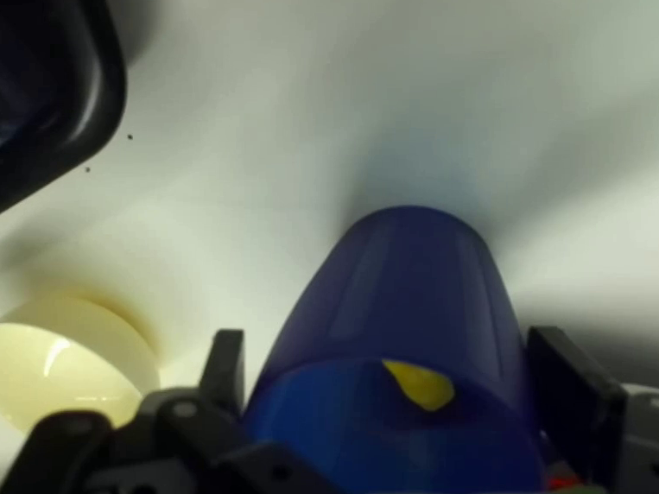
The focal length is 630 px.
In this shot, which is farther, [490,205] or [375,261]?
[490,205]

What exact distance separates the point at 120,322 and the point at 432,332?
16.5 cm

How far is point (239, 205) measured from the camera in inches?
8.43

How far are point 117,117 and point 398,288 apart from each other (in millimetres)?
87

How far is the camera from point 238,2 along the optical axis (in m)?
0.17

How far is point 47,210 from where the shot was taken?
0.23 m

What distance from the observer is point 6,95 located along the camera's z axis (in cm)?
17.7

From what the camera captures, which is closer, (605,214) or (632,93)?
(632,93)

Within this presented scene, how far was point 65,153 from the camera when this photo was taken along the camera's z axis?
0.17m

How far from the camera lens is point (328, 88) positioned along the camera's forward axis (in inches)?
7.15

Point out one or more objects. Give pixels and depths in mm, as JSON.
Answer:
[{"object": "black tray", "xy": [97, 125], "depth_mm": 165}]

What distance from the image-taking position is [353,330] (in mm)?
135

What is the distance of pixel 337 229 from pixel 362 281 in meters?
0.06

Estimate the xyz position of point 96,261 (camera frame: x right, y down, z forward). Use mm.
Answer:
(-93, 6, 244)

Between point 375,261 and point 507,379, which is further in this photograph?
point 375,261

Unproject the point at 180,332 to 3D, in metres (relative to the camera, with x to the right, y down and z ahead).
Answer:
(-0.063, 0.036, 0.262)

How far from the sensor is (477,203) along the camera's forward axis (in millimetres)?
198

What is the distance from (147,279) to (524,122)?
0.15 meters
